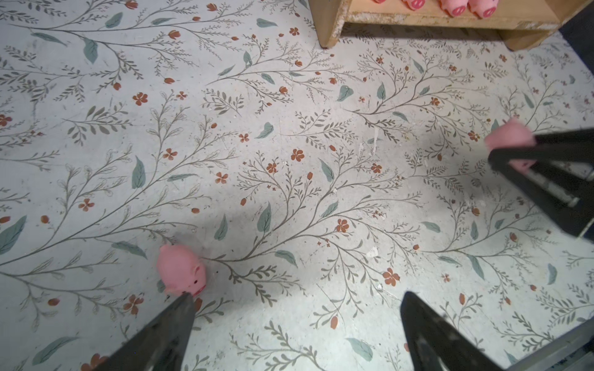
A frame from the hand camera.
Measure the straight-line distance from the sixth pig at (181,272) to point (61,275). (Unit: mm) 110 mm
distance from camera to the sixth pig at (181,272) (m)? 0.179 m
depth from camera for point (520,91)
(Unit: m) 0.371 m
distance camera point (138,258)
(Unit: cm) 19.9 cm
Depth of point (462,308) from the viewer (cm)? 23.5 cm
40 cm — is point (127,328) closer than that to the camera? Yes
